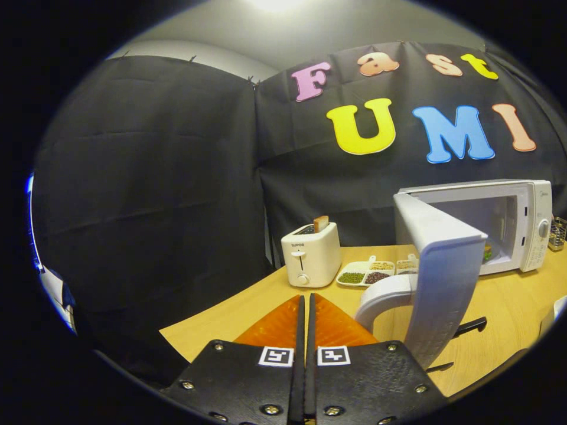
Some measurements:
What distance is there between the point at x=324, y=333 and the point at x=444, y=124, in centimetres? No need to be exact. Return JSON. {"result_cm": 92}
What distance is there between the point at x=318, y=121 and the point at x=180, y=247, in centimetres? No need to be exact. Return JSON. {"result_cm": 91}
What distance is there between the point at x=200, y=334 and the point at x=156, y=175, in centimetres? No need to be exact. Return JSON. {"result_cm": 69}
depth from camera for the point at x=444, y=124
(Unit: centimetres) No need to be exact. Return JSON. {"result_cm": 51}
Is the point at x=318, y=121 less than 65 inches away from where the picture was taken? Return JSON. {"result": true}
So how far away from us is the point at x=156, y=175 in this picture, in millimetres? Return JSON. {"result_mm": 669}
